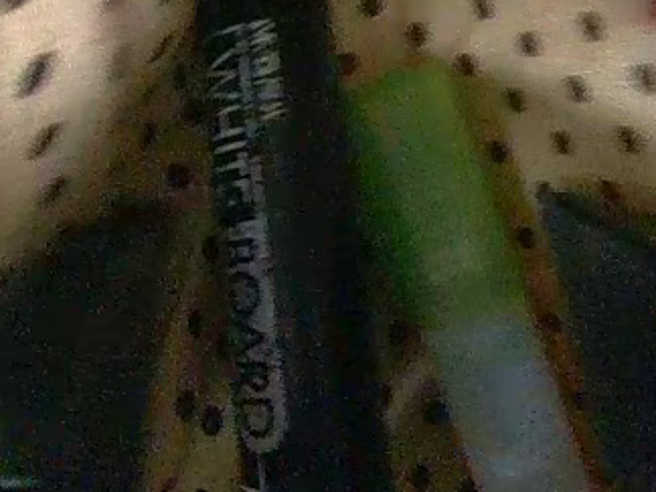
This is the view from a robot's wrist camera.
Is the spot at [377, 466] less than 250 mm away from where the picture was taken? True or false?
true
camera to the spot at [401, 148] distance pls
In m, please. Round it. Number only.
0.11
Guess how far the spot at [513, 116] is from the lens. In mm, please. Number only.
109
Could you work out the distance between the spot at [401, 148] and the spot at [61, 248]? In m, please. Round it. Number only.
0.05
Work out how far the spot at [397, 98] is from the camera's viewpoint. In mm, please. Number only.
108
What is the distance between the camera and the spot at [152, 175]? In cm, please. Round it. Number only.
10
